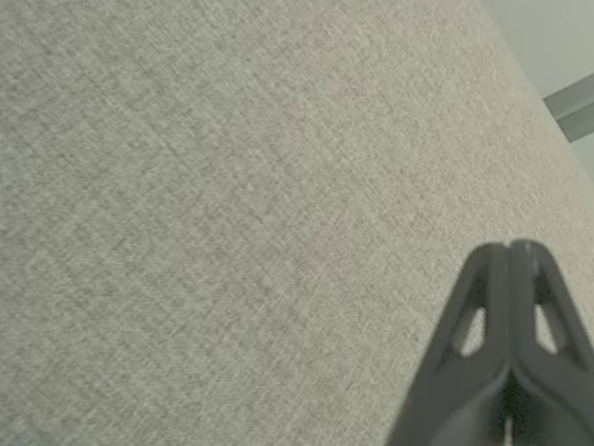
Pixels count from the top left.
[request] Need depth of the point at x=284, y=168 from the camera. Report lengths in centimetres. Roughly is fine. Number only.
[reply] 22
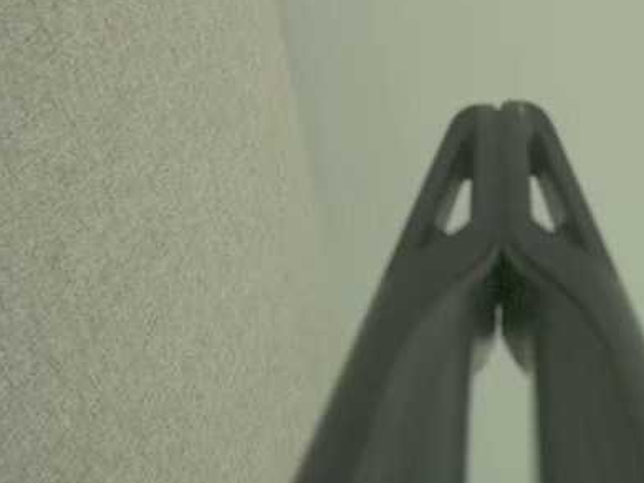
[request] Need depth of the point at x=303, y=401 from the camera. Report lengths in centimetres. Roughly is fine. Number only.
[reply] 50
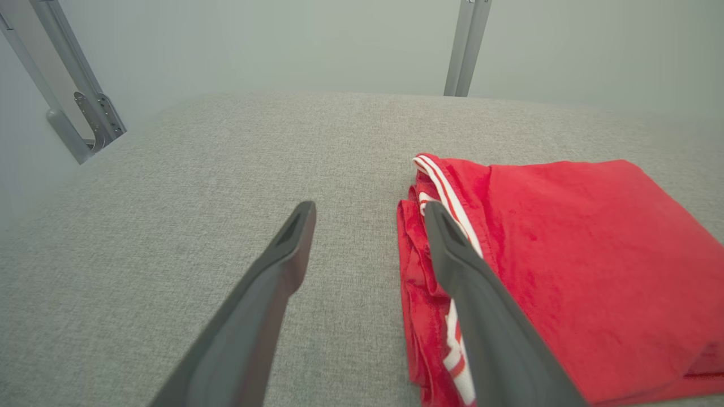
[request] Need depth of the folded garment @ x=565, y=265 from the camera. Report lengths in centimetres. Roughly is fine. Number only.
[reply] 16
